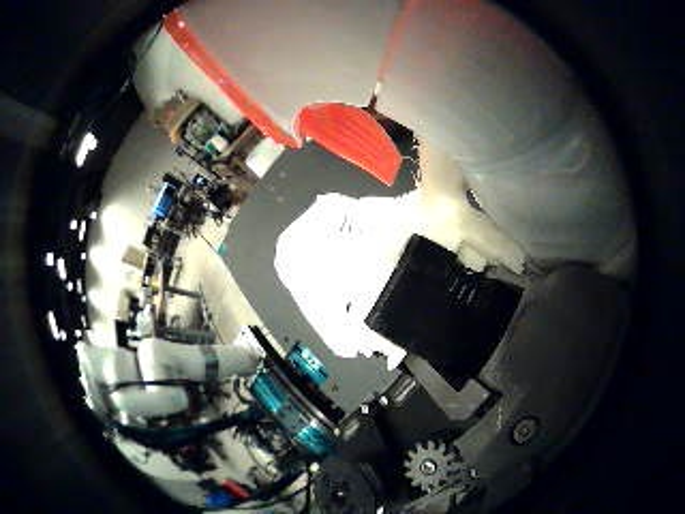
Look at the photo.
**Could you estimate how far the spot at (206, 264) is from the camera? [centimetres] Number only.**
222.7

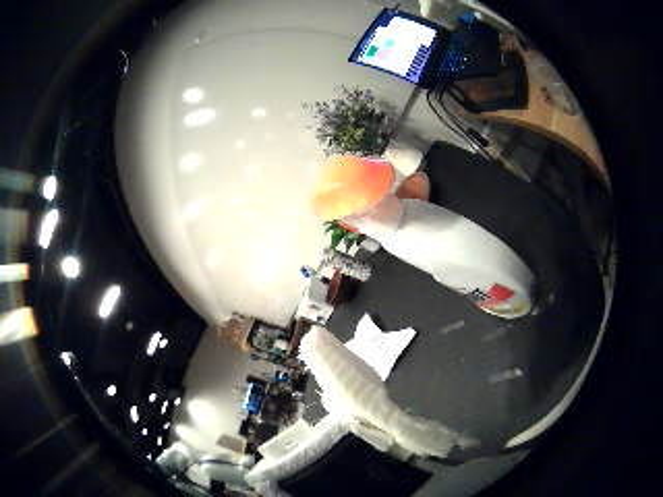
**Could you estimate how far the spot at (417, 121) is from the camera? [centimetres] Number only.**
45.5

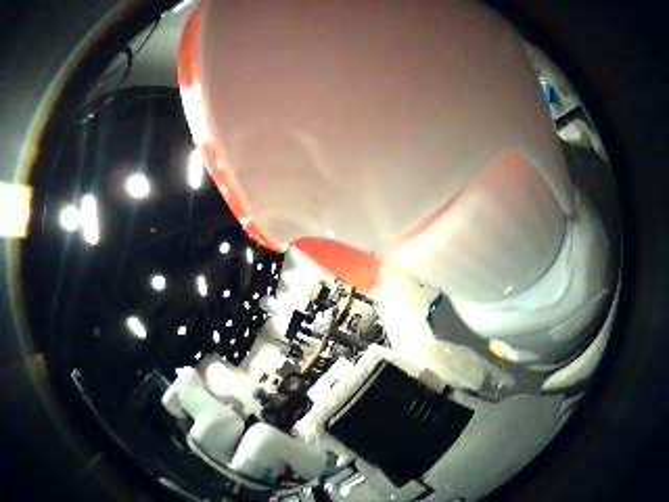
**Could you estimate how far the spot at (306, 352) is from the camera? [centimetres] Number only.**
164.4

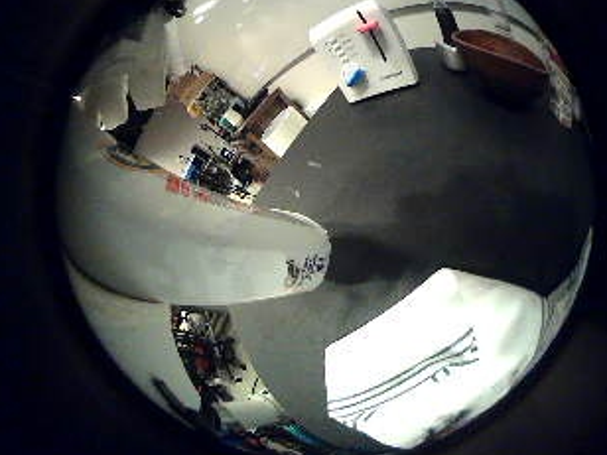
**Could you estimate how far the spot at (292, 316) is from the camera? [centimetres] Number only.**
19.9

